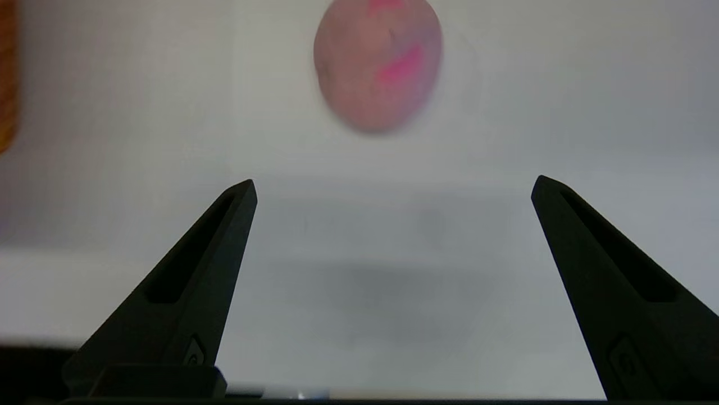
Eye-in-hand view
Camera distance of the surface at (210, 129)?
21.0 centimetres

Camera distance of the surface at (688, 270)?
23.9 centimetres

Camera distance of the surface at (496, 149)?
22.3 centimetres

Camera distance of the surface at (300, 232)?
21.9 centimetres

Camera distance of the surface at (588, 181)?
22.9 centimetres

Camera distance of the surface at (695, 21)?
22.3 centimetres

